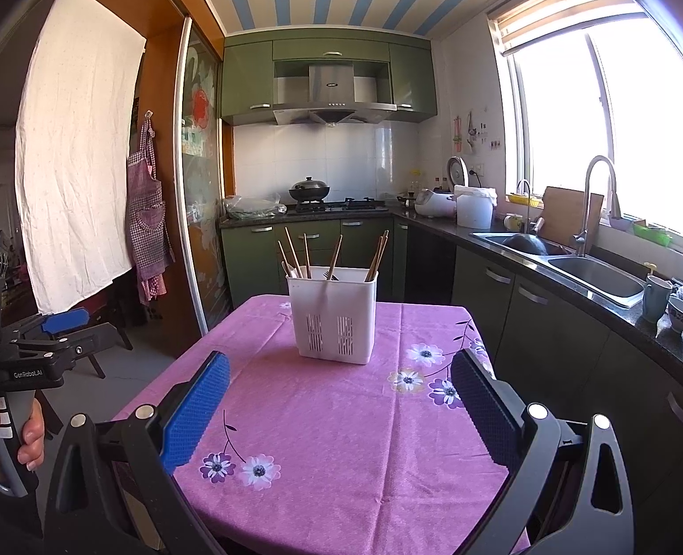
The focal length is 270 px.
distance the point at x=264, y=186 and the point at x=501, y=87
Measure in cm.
Around 205.5cm, point to point.
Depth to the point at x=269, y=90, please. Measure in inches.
The point at x=269, y=90 sits about 66.1in away.
